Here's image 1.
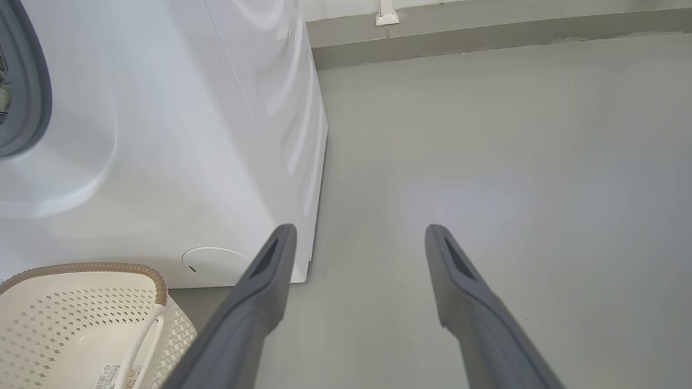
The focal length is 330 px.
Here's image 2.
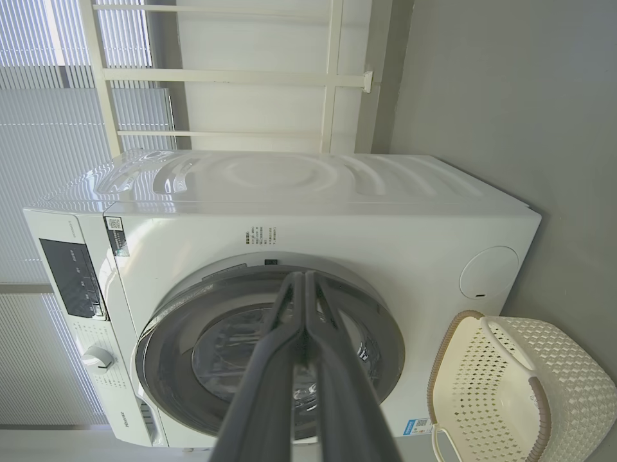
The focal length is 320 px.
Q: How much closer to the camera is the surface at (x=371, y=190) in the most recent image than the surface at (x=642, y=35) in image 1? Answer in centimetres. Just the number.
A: 32.1
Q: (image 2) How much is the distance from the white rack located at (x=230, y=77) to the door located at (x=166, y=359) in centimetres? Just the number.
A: 91.5
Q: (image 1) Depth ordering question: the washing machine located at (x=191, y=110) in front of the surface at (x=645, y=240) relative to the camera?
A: yes
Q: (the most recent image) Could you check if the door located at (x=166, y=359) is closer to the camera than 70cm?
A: yes
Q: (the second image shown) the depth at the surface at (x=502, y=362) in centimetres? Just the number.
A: 58.2
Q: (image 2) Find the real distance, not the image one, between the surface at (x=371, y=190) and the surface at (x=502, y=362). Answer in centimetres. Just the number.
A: 39.9
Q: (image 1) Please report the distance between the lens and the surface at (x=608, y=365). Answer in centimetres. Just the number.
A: 35.3
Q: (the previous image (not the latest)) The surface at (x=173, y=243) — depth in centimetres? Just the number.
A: 39.9
